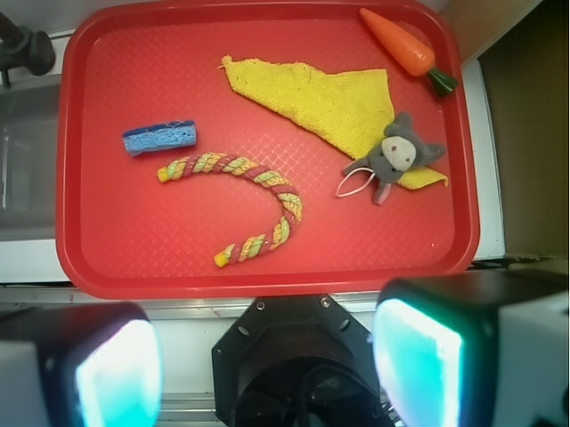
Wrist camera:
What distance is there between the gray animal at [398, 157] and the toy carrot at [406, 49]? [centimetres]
12.5 centimetres

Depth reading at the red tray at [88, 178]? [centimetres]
28.3 centimetres

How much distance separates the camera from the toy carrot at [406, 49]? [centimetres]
28.2 centimetres

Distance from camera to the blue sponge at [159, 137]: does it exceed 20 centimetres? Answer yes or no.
Yes

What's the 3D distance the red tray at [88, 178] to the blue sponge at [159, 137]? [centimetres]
8.8 centimetres

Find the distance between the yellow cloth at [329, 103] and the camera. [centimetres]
28.4 centimetres

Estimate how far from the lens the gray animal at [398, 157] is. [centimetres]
24.8 centimetres

